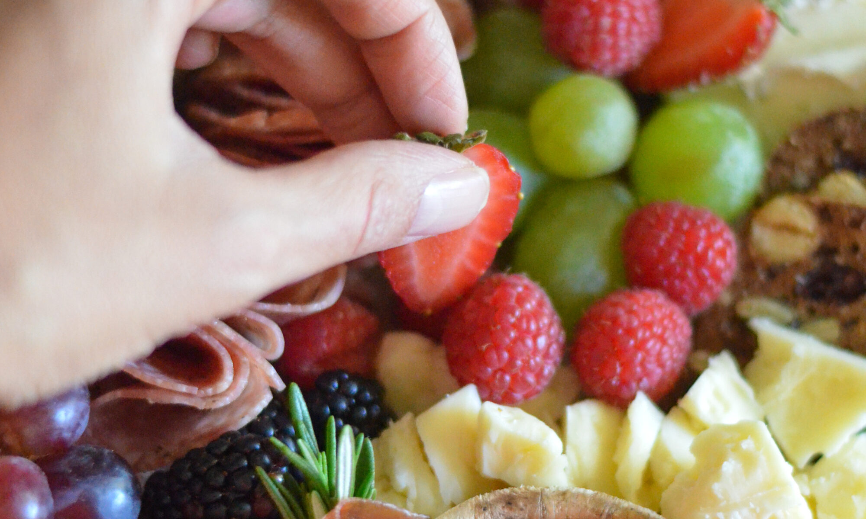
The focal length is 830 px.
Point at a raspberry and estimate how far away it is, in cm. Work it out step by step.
Position in the image: (505, 338)
Endpoints: (503, 402), (505, 274)
Span in the image = sqrt((505 - 503)**2 + (402 - 274)**2) = 128 px
Real span ~ 2.4 cm
Distance from the camera = focal length * real span / span in the image = 830 * 2.4 / 128 = 15.6 cm
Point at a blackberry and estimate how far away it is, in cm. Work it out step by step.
Position in the image: (347, 404)
Endpoints: (304, 394), (392, 414)
Span in the image = sqrt((392 - 304)**2 + (414 - 394)**2) = 90 px
Real span ~ 1.7 cm
Distance from the camera = focal length * real span / span in the image = 830 * 1.7 / 90 = 15.7 cm
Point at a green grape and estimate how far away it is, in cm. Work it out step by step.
Position in the image: (576, 242)
Endpoints: (565, 328), (591, 180)
Span in the image = sqrt((591 - 565)**2 + (328 - 180)**2) = 150 px
Real span ~ 3.2 cm
Distance from the camera = focal length * real span / span in the image = 830 * 3.2 / 150 = 17.7 cm
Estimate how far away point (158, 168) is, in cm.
10.3
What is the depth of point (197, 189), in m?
0.104
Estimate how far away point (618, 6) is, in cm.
17.3
